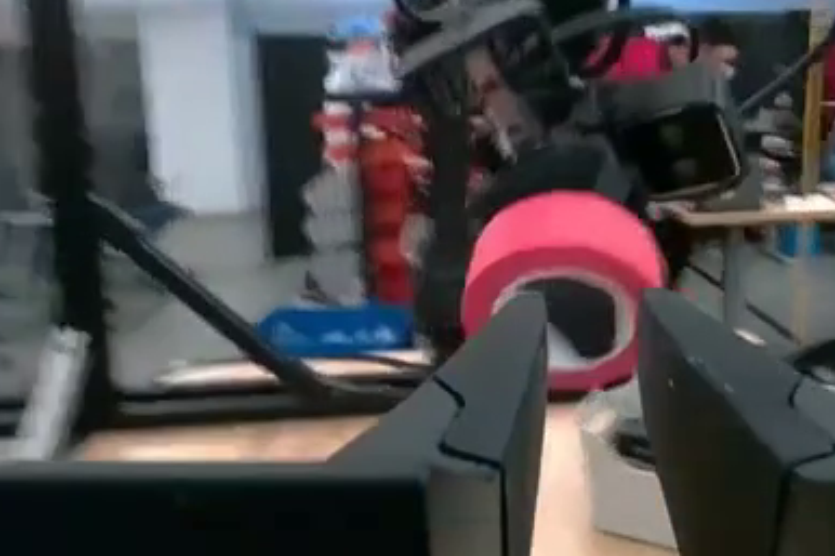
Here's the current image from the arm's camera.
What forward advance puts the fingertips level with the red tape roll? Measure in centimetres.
11.4

